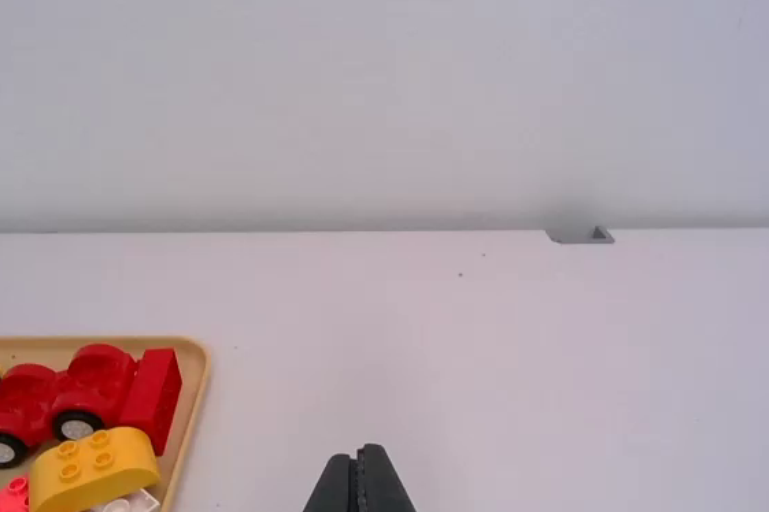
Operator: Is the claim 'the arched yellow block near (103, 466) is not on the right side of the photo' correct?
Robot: yes
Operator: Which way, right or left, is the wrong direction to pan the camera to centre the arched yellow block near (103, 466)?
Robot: right
